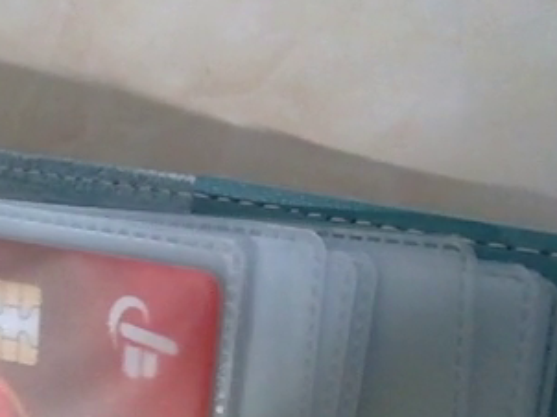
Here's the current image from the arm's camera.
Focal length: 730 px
**Question:** Tell which is farther away: the spot at (185, 23) or the spot at (552, 272).
**Answer:** spot at (185, 23)

**Question:** Give me the depth of the chip card at pixel (59, 382). (Unit: cm) Roughly is fine. Just the number.
**Answer:** 9

**Question:** Depth to the spot at (379, 405), please. (Unit: cm) Roughly is fine. Just the number.
**Answer:** 9

**Question:** If I drew a straight line from the chip card at pixel (59, 382) to the spot at (379, 405), how long would it be, in cm? Roughly is fine. Just the number.
**Answer:** 4

**Question:** Where along the depth axis is the spot at (109, 338), counting from the camera, in cm? Roughly is fine. Just the number.
**Answer:** 9

**Question:** Need to know if the spot at (106, 2) is further from the camera than the spot at (72, 401). (yes/no)
**Answer:** Yes

**Question:** Please report the distance between the lens and the spot at (478, 412). (Unit: cm) Roughly is fine. Just the number.
**Answer:** 8

